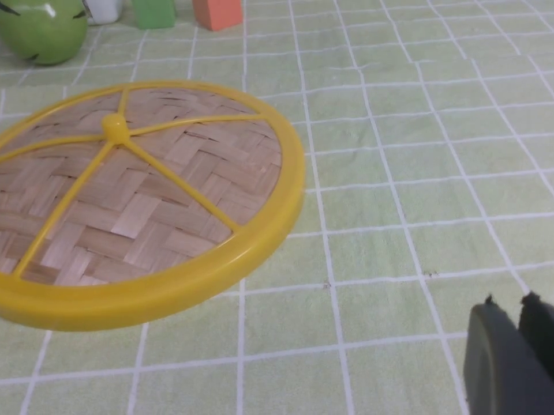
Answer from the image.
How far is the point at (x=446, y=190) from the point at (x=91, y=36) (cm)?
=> 38.4
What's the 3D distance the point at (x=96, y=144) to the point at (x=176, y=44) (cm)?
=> 21.1
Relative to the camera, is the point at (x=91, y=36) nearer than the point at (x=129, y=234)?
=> No.
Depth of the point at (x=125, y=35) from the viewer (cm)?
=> 52.1
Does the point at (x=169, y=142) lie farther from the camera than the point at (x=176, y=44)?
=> No.
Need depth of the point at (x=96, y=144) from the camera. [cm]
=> 32.7
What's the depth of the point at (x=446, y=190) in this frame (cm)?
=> 32.5
